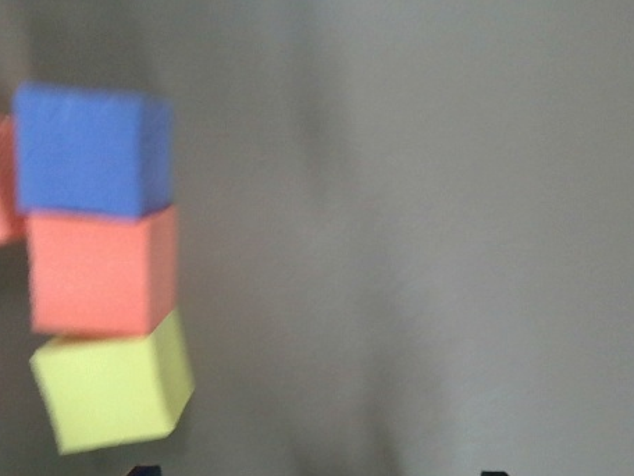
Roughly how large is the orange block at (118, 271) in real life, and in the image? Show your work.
Physical span: about 7.7 cm
Edge pixels: (31, 276), (175, 269)
Span in the image = sqrt((175 - 31)^2 + (276 - 269)^2) = 144 px
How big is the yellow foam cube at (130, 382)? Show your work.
Physical span: about 8.5 cm
Edge pixels: (44, 402), (189, 369)
Span in the image = sqrt((189 - 44)^2 + (402 - 369)^2) = 149 px
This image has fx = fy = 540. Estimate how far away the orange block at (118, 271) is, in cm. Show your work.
Depth = focal length * physical span / span in the image = 540 * 7.7 / 144 = 28.9 cm
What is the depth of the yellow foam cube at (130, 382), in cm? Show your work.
Depth = focal length * physical span / span in the image = 540 * 8.5 / 149 = 30.8 cm
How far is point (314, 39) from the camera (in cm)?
31.0
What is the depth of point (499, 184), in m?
0.339
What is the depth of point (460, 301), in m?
0.358
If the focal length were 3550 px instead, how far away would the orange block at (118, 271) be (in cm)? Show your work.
Depth = focal length * physical span / span in the image = 3550 * 7.7 / 144 = 189.8 cm
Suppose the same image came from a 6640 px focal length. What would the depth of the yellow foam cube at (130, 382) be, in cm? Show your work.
Depth = focal length * physical span / span in the image = 6640 * 8.5 / 149 = 378.8 cm
